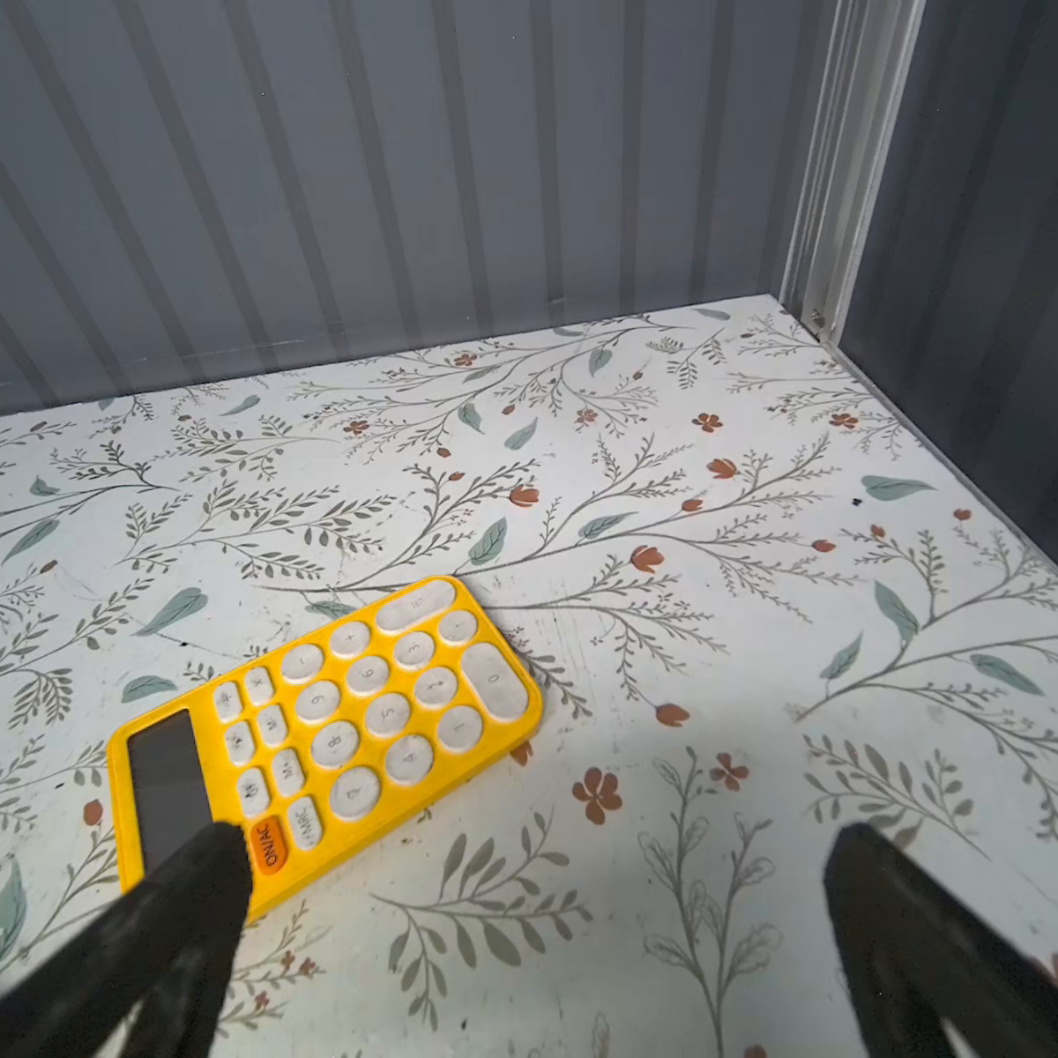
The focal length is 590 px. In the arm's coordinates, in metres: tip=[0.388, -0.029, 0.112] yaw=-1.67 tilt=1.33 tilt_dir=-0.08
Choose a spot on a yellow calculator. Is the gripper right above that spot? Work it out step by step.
Yellow calculator: at (325, 740)
Spot straight below the gripper: (559, 1021)
Gap right in the picture: about -0.080 m
Gap up in the picture: about 0.073 m
Picture right, in the arm's axes = (cos(yaw), sin(yaw)) = (cos(-1.67), sin(-1.67)) = (-0.099, -0.995)
Picture up, in the arm's axes = (-sin(yaw), cos(yaw)) = (0.995, -0.099)
Move = gap right * picture right + gap up * picture up = -0.080 * (-0.099, -0.995) + 0.073 * (0.995, -0.099) = (0.081, 0.072) m
Goal = tip + move = (0.388, -0.029) + (0.081, 0.072) = (0.469, 0.043) m
Distance to move = sqrt(0.081^2 + 0.072^2) = 0.108 m
Lined up (within 0.02 m)? 0.108 >= 0.02, so no
